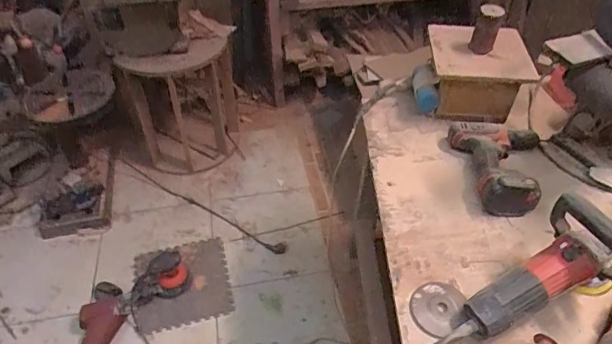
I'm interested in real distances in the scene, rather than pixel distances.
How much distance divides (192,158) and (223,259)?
0.572m

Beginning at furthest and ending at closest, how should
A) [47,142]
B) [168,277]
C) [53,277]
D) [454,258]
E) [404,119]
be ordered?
1. [47,142]
2. [53,277]
3. [168,277]
4. [404,119]
5. [454,258]

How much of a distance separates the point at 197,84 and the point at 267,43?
1.671 ft

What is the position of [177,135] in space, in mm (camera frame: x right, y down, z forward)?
(-531, -153, 1860)

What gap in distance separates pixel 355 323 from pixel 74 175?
1144 millimetres

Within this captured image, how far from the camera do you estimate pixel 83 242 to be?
159.3cm

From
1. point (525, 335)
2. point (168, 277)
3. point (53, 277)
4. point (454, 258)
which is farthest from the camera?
point (53, 277)

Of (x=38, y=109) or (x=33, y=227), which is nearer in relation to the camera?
(x=38, y=109)

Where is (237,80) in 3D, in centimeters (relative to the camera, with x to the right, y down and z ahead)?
(-30.0, -40.1, 198.0)

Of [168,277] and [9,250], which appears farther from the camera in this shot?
[9,250]

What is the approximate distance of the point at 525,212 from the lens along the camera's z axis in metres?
0.778

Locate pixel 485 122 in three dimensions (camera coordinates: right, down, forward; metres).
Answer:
(0.355, -0.098, 0.890)

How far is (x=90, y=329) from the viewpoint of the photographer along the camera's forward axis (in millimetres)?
1346

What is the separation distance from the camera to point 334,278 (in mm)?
1465

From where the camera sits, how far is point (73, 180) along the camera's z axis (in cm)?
163.6

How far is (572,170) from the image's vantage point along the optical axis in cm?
86.1

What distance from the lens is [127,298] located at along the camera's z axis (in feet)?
4.592

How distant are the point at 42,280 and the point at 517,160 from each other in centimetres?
149.9

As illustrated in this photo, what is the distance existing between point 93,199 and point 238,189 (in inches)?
20.57

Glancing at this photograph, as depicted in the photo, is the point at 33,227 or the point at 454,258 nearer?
the point at 454,258

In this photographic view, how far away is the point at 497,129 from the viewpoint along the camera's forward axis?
0.882 m

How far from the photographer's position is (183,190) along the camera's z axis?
69.84 inches

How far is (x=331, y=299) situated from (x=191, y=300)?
1.449 ft
